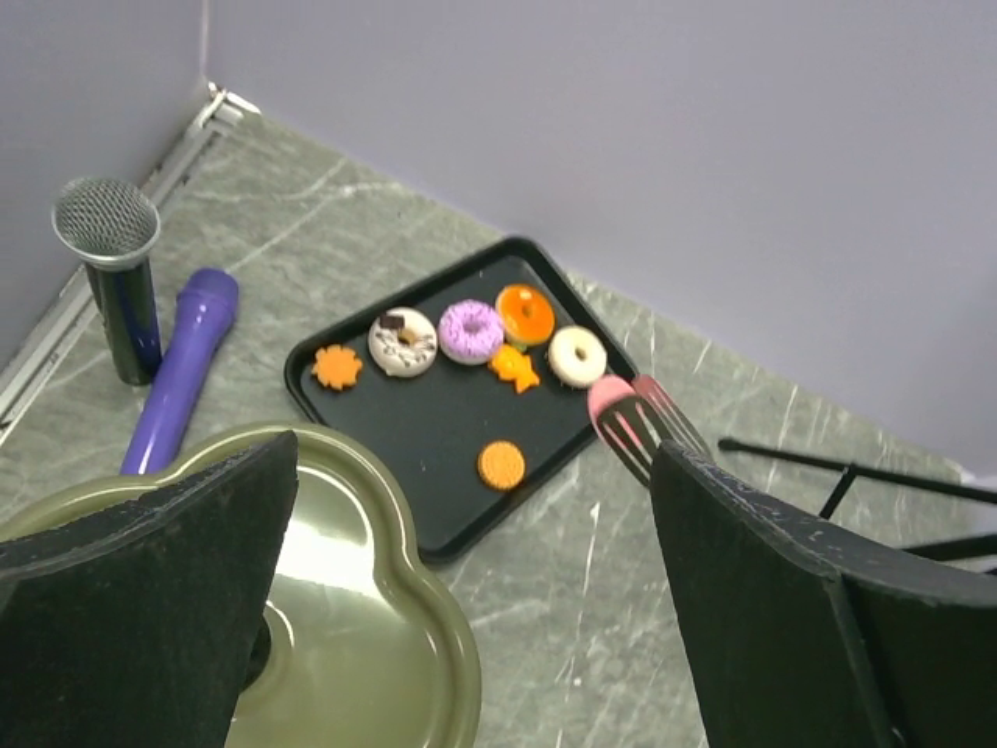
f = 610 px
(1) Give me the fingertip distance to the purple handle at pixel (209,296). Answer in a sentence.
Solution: The straight-line distance between the gripper tips and the purple handle at pixel (209,296) is 44.7 centimetres.
